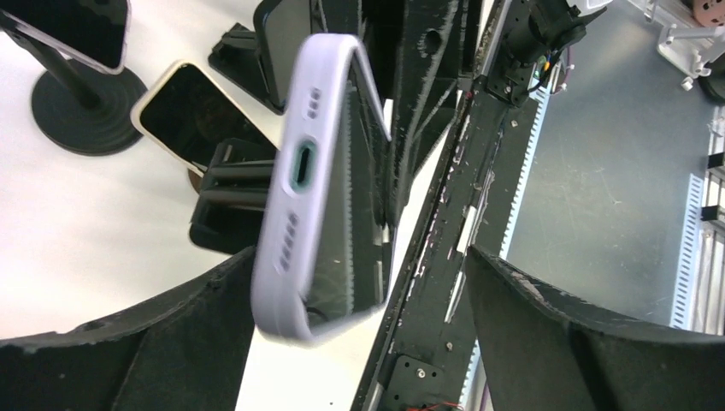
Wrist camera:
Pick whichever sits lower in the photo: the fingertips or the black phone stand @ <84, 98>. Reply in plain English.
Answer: The fingertips are lower in the photo.
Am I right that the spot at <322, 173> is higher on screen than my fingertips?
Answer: Yes.
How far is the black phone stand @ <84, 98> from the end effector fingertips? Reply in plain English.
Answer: The distance from the fingertips to the black phone stand @ <84, 98> is 39.9 cm.
